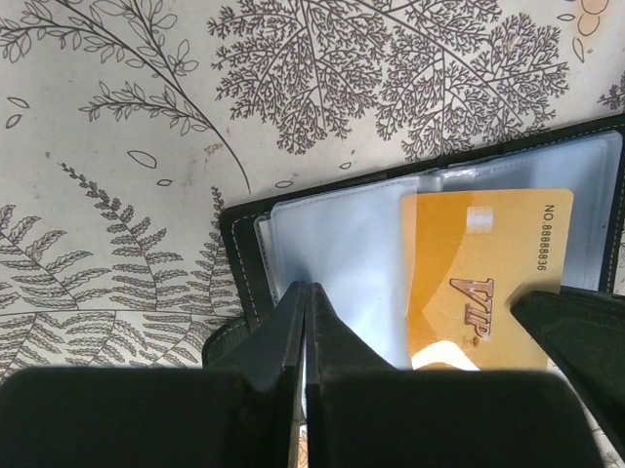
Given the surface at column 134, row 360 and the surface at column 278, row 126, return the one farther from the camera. surface at column 134, row 360
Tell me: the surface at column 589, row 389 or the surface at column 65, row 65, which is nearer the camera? surface at column 65, row 65
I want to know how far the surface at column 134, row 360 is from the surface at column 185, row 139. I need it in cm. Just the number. 8.3
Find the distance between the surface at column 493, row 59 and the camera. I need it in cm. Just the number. 13.7
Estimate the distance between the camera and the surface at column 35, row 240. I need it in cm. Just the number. 12.7
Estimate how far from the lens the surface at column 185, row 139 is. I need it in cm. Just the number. 12.5
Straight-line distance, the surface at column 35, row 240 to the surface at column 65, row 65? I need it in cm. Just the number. 5.3
